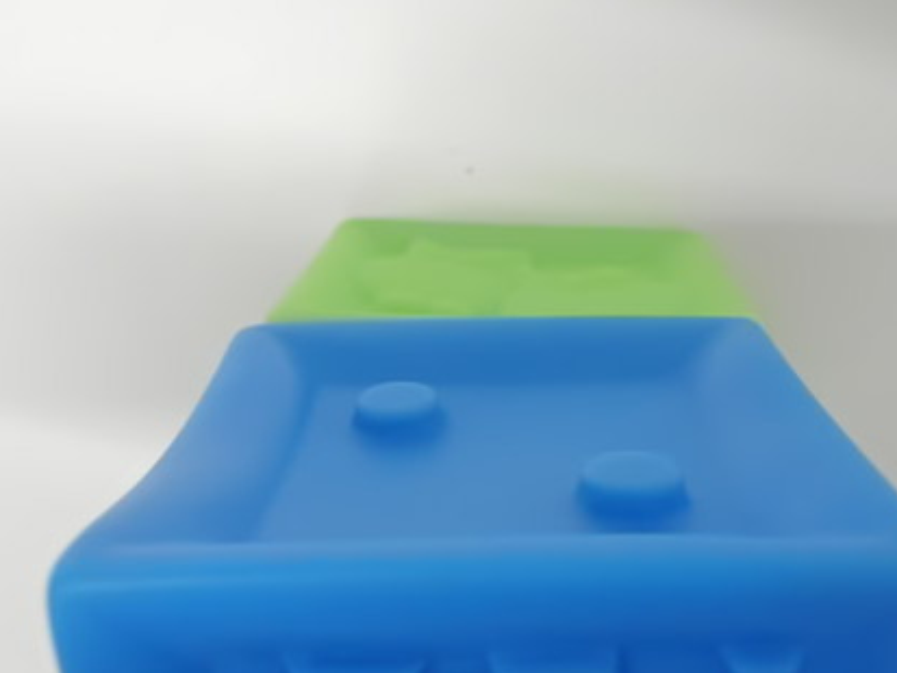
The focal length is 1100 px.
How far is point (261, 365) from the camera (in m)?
0.10
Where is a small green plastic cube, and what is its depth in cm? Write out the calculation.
Location: (383, 268)
Opposite edges: (306, 270), (721, 266)
Apparent span = √((721 − 306)² + (270 − 266)²) = 415 px
Physical span ≈ 5.8 cm
Distance from the camera = focal length × physical span ÷ apparent span = 1100 × 5.8 ÷ 415 = 15.4 cm
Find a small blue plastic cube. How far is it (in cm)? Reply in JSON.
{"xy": [455, 589], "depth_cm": 6.9}
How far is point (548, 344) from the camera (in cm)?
10.4
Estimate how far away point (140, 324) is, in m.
0.17
